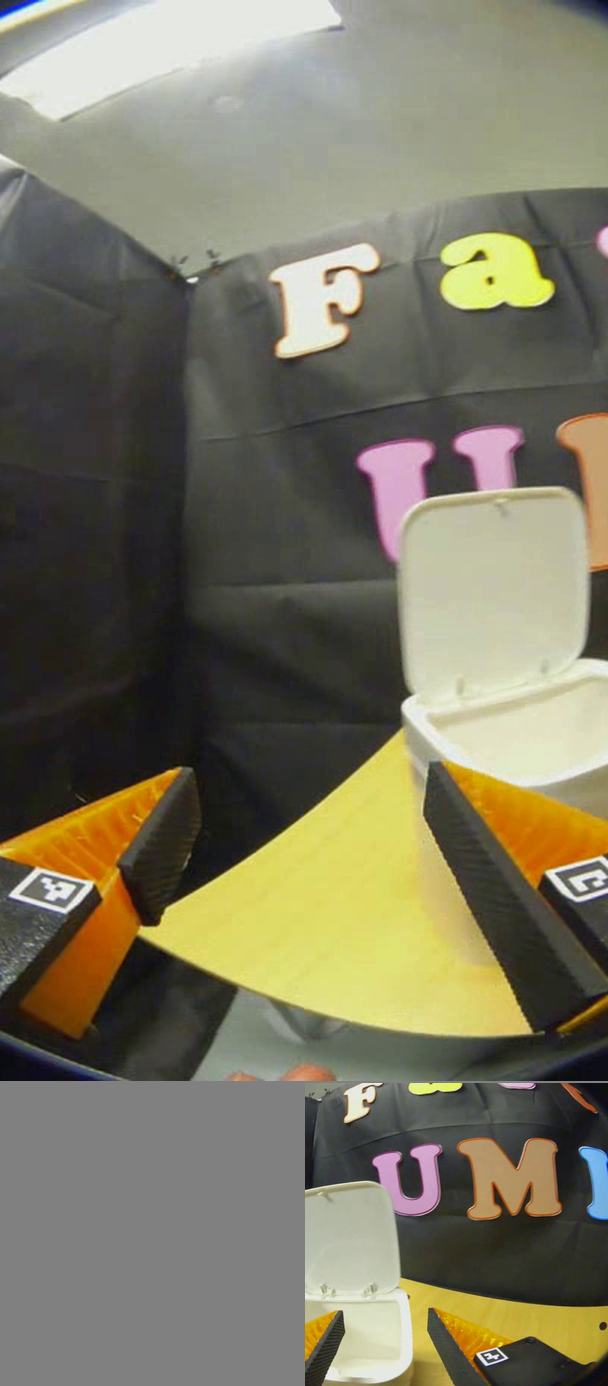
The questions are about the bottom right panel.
- How far are pixel x=417, y=1309 and pixel x=410, y=1182 from each other? Give it in m.
- 0.550 metres
- Which one is farther, camera-wise: pixel x=410, y=1182 or pixel x=448, y=1364?
- Pixel x=410, y=1182
- Compute the depth of pixel x=390, y=1216 in camera coordinates. Give it in m.
- 0.232 metres
